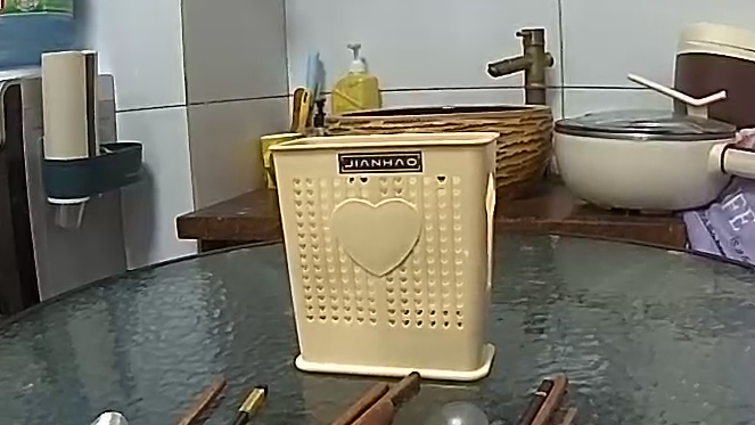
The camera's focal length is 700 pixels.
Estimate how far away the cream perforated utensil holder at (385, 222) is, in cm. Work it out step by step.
Physical size ≈ 13.3 cm
Edges: (287, 256), (490, 256)
Size in pixels = 490 - 287 = 203 px
Distance from the camera = focal length × physical size / size in pixels = 700 × 13.3 / 203 = 45.9 cm
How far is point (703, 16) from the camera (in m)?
1.229
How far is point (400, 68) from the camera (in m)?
1.437
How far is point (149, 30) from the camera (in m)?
1.138
